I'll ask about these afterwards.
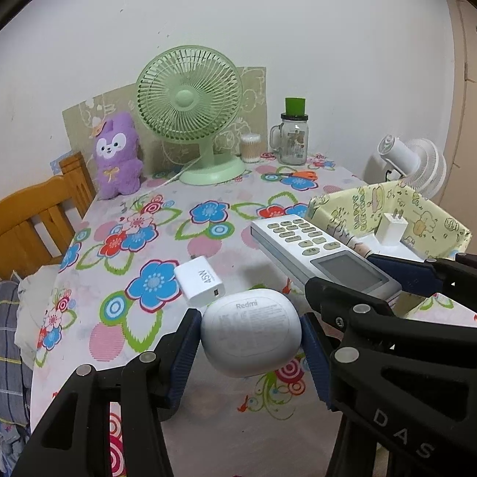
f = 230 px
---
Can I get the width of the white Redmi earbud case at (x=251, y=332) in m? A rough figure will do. 0.05 metres
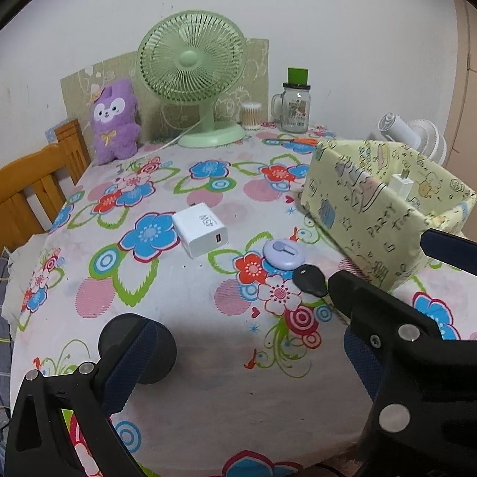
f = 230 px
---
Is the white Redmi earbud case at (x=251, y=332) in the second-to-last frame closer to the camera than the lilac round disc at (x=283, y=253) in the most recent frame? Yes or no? yes
